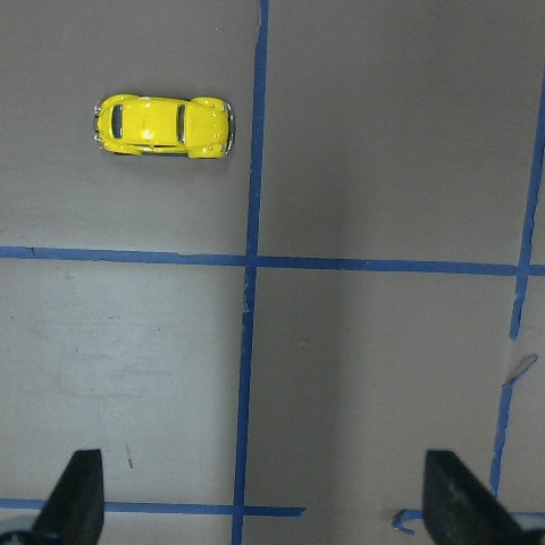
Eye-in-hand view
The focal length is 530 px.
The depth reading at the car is four hundred fourteen millimetres.
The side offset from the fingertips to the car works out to eighty-two millimetres left.
